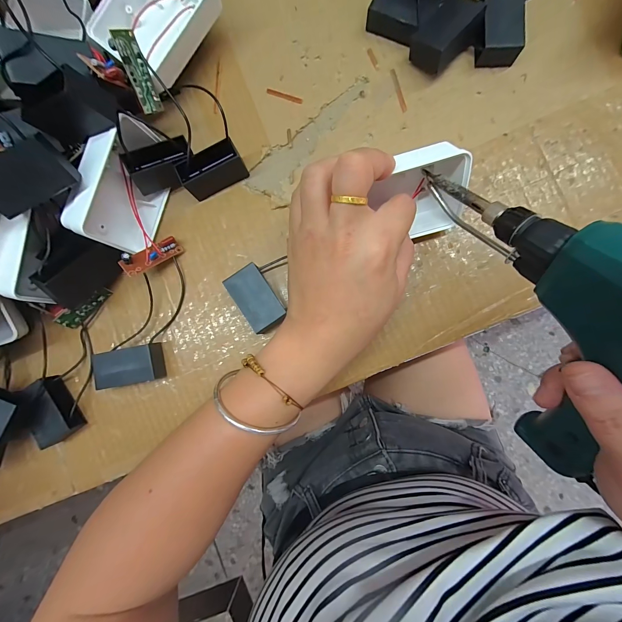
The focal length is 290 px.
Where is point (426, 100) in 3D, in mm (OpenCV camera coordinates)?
(92, -168, 231)

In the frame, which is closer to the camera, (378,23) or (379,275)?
(379,275)

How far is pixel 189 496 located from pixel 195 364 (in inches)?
3.66

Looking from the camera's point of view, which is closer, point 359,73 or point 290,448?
point 359,73

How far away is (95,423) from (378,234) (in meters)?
0.265

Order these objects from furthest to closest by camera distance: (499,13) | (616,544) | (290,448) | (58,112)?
(290,448)
(499,13)
(58,112)
(616,544)

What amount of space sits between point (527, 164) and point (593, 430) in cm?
19.2

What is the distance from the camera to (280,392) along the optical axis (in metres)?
0.176

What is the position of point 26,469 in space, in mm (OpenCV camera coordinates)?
(-237, 131, 241)

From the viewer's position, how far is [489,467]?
34.1 centimetres

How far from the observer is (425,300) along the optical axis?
224 millimetres

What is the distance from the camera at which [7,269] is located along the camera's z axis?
19.2 centimetres

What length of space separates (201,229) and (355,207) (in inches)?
5.80

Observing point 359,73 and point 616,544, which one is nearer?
point 616,544

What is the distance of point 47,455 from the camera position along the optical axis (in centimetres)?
23.9

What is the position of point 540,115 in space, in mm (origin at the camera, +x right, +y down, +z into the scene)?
(176, -150, 222)

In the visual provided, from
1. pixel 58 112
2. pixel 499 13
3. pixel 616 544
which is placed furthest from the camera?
pixel 499 13

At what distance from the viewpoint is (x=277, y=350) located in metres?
0.188

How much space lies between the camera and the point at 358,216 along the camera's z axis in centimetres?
15.1

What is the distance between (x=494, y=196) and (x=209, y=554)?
4.277 ft

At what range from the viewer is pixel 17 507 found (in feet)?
0.793

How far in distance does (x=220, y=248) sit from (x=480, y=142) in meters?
0.222

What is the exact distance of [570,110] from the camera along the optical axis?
221mm
